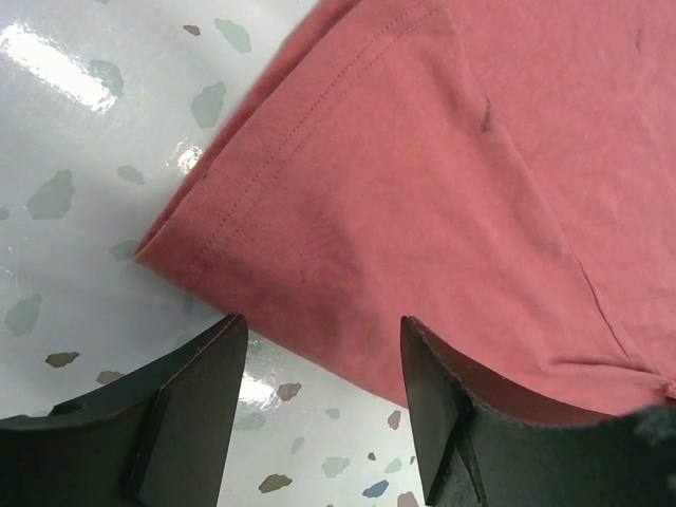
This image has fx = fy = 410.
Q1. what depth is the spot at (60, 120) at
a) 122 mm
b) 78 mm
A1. a) 122 mm

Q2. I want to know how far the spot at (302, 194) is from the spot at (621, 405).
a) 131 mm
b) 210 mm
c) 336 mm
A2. c) 336 mm

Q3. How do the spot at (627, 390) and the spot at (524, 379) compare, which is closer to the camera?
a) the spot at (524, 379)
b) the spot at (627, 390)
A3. a) the spot at (524, 379)

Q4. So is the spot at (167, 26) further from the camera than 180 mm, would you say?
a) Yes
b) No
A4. b) No

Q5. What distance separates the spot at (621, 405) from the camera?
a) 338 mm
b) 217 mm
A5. a) 338 mm

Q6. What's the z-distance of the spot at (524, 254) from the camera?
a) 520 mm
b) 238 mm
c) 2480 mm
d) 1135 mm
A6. b) 238 mm

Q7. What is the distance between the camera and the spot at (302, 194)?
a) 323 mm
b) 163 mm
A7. b) 163 mm

